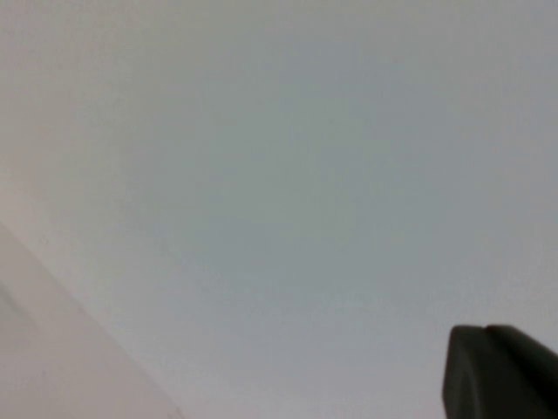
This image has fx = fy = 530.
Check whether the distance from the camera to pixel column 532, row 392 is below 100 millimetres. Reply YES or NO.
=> YES
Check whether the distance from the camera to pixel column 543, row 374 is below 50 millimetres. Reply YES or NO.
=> NO
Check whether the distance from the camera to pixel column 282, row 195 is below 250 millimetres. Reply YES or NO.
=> NO
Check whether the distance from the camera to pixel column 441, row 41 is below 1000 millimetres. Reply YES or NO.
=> YES
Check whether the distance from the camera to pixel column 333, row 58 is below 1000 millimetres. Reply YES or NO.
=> YES
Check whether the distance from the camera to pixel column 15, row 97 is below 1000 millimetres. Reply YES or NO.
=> YES
